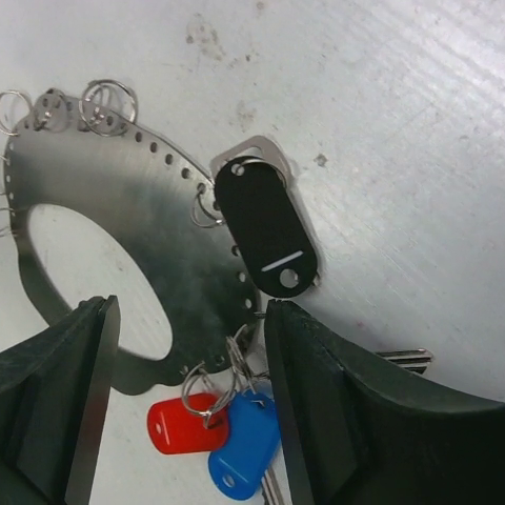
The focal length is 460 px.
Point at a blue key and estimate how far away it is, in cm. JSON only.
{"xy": [241, 460], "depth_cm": 17.3}
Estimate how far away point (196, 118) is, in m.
0.174
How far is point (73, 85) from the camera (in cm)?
21.6
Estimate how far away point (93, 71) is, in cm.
20.6
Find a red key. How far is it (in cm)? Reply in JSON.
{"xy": [179, 433], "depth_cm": 18.7}
